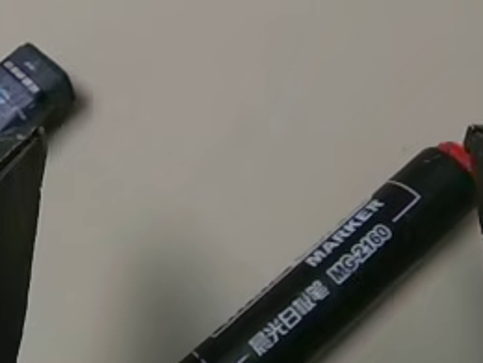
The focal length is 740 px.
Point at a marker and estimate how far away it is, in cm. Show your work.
Location: (305, 298)
Opposite edges: (281, 277), (334, 339)
Size in pixels = √((334 − 281)² + (339 − 277)²) = 82 px
Real size ≈ 1.7 cm
Distance = focal length × real size / size in pixels = 740 × 1.7 / 82 = 15.3 cm
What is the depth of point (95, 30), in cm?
20.1
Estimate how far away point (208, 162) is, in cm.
18.4
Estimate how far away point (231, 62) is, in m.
0.197
